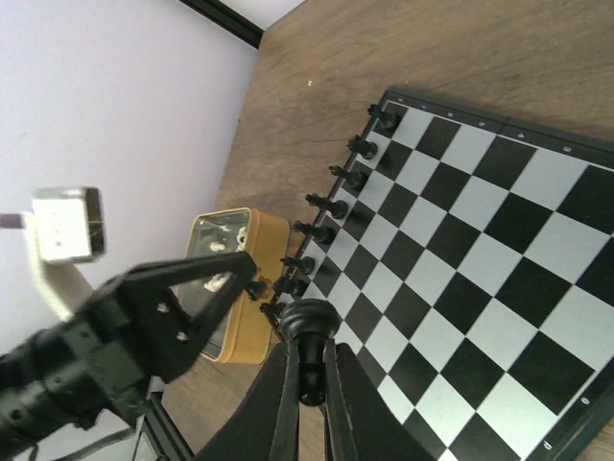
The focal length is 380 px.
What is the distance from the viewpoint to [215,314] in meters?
0.24

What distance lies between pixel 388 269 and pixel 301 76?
360mm

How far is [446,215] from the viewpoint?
0.28 meters

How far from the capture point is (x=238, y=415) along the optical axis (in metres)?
0.06

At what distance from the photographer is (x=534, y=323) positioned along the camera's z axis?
21.5cm

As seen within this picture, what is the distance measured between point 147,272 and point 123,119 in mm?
524

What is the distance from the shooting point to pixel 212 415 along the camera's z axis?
1.639 ft

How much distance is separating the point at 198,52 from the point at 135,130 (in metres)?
0.20

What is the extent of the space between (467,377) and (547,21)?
26.2cm

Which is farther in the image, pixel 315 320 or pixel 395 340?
pixel 395 340

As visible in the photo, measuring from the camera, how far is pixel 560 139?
231 millimetres

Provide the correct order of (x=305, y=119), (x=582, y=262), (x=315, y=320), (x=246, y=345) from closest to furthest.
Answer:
1. (x=315, y=320)
2. (x=582, y=262)
3. (x=246, y=345)
4. (x=305, y=119)

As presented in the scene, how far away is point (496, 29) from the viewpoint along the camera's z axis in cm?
30.6

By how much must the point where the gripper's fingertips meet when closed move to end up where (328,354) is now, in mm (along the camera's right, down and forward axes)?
(4, -6, -9)

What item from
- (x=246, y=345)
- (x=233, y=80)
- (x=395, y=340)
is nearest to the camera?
(x=395, y=340)

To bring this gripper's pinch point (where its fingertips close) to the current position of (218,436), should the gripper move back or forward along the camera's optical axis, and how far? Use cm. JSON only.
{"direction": "back", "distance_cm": 4.0}

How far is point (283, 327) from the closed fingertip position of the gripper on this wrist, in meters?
0.01

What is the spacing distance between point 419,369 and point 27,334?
1.993ft

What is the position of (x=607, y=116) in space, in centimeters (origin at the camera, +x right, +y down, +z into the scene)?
(18.6, -7.0, 22.8)

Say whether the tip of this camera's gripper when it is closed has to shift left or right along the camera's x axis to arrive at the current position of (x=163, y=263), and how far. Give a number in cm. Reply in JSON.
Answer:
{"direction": "left", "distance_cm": 9.4}

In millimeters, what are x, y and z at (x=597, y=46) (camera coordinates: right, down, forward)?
(191, -120, 243)

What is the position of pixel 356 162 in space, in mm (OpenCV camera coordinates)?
(51, -68, 376)

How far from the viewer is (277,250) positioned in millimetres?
454

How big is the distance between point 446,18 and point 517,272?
25.8 cm

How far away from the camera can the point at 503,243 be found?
0.792 feet

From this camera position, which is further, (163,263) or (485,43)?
(485,43)

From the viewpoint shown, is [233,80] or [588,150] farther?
[233,80]
